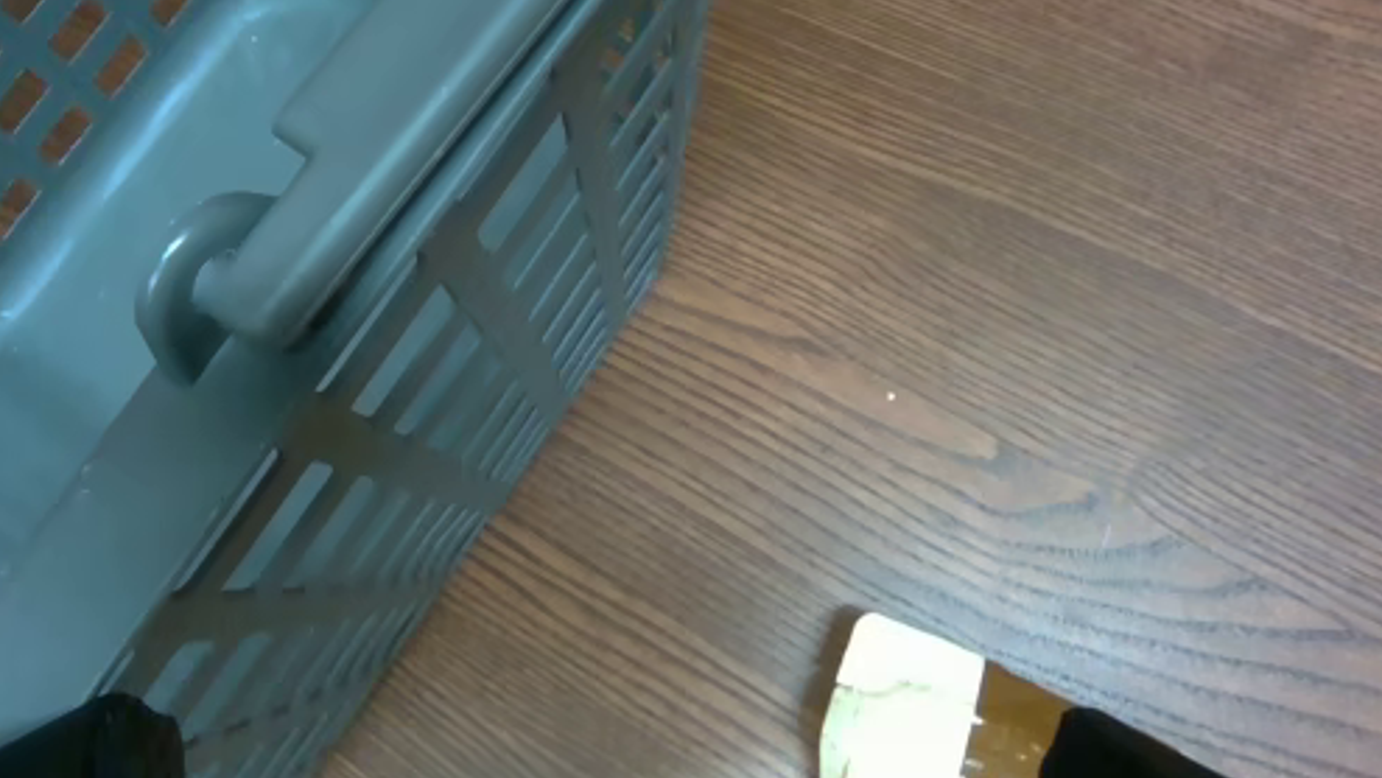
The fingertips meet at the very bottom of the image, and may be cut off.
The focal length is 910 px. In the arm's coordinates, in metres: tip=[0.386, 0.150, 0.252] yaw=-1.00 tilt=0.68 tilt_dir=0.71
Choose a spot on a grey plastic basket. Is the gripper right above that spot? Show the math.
Grey plastic basket: pixel (351, 130)
Going straight down, the gripper lands at: (670, 663)
Offset right in the picture ≈ -0.022 m
Offset up in the picture ≈ 0.060 m
Picture right, in the arm's axes = (cos(yaw), sin(yaw)) = (cos(-1.00), sin(-1.00)) = (0.540, -0.841)
Picture up, in the arm's axes = (-sin(yaw), cos(yaw)) = (0.841, 0.540)
Move = offset right * picture right + offset up * picture up = -0.022 * (0.540, -0.841) + 0.060 * (0.841, 0.540) = (0.039, 0.051) m
Target = tip + move = (0.386, 0.150) + (0.039, 0.051) = (0.425, 0.201) m
Distance to move = sqrt(0.039^2 + 0.051^2) = 0.064 m
Lined up (within 0.02 m)? 0.064 >= 0.02, so no
